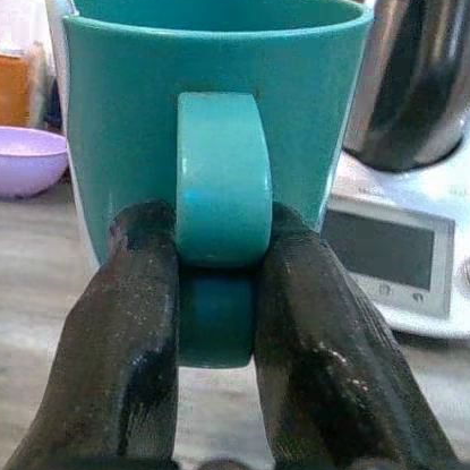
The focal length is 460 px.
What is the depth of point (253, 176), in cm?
7.4
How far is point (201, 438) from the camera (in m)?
0.24
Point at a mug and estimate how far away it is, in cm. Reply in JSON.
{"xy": [208, 95], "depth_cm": 8.6}
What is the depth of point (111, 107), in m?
0.10
